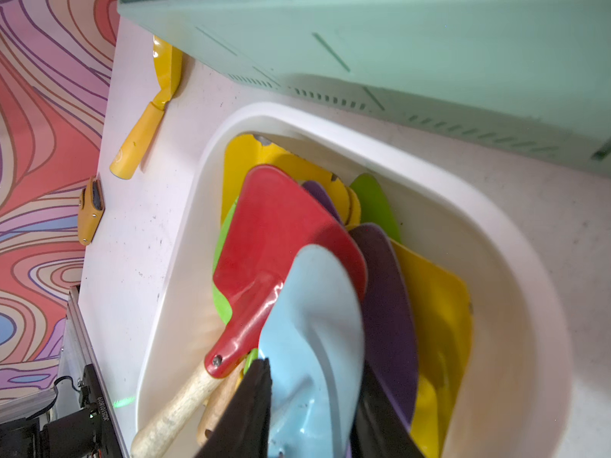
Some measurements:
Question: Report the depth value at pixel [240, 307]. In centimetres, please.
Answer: 14.2

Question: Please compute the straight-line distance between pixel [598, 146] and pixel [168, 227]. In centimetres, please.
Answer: 34.5

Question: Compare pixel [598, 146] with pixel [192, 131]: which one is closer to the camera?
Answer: pixel [598, 146]

